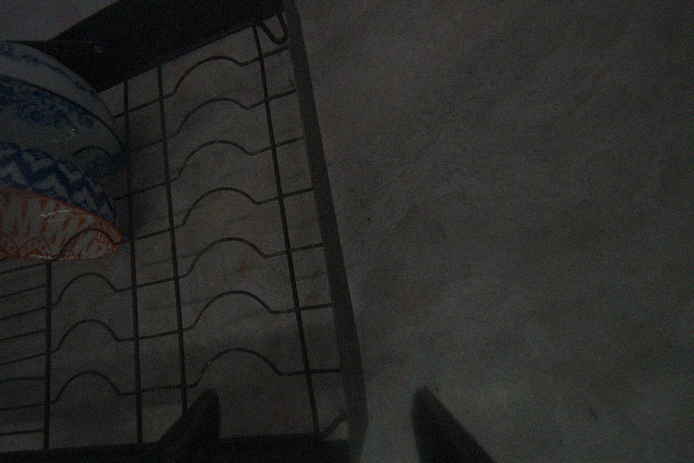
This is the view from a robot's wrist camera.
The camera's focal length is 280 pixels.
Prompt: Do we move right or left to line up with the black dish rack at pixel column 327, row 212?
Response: Right.

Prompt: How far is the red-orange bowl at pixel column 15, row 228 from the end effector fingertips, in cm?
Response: 28.7 centimetres.

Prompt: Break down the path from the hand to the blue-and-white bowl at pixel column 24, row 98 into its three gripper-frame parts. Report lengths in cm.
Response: Left by 18.8 centimetres; up by 8.7 centimetres; forward by 14.4 centimetres.

